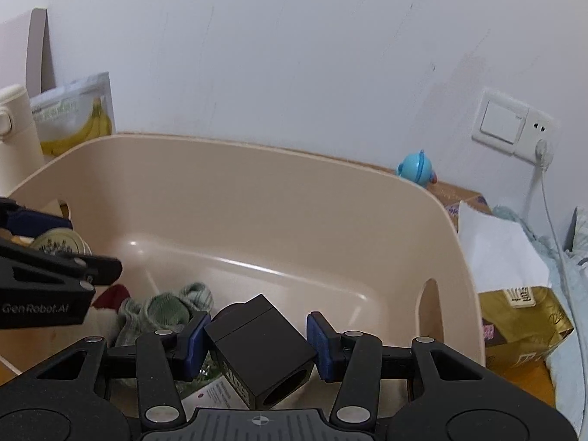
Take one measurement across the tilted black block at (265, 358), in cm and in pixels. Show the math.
True size ~ 4.3 cm
Opposite edges: (226, 307), (292, 393)
Apparent size = sqrt((292 - 226)**2 + (393 - 307)**2) = 108 px
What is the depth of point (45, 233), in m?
0.18
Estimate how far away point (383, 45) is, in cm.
36.9
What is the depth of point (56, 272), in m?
0.13
